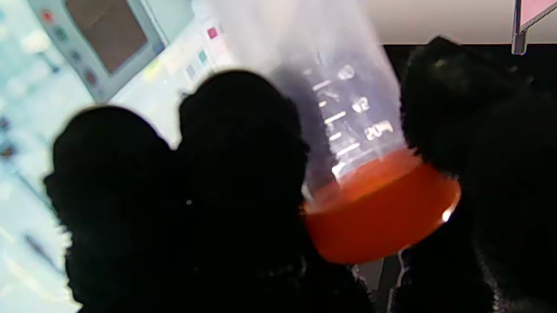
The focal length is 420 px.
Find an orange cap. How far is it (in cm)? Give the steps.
Location: (378, 210)
Opposite edges: (362, 165), (404, 249)
Size in pixels = √((404 - 362)² + (249 - 165)²) = 94 px
True size ≈ 2.2 cm
Distance from the camera = focal length · true size / size in pixels = 420 · 2.2 / 94 = 9.8 cm
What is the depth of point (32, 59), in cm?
69.0
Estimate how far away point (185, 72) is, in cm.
112.9
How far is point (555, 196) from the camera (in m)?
0.060
